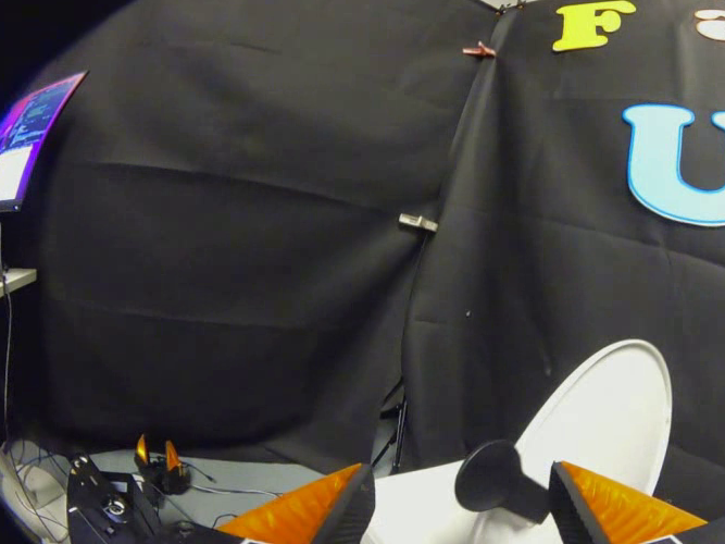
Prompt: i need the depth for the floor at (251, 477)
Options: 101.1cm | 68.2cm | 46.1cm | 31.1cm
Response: 101.1cm

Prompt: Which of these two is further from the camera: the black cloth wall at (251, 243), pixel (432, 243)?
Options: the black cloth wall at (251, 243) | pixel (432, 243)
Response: pixel (432, 243)

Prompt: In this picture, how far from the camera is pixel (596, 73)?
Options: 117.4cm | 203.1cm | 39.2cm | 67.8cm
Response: 67.8cm

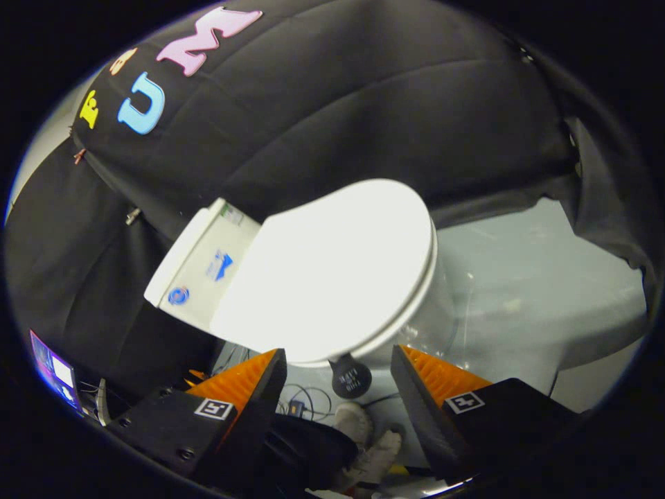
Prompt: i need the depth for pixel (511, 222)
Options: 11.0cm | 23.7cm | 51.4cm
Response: 51.4cm

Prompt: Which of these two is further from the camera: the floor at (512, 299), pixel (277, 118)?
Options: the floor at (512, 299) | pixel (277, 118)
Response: pixel (277, 118)

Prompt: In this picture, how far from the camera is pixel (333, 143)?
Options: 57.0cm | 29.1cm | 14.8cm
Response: 57.0cm

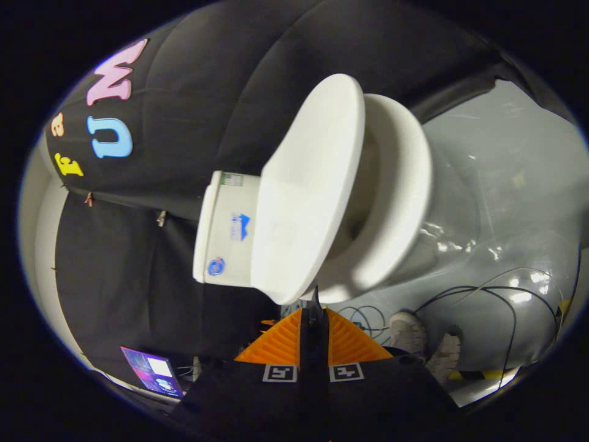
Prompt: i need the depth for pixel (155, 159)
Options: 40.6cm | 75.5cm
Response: 75.5cm

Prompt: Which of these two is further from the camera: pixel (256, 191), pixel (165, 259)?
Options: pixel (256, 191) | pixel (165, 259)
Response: pixel (165, 259)

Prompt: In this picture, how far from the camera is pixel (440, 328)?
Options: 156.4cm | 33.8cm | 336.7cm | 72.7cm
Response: 33.8cm

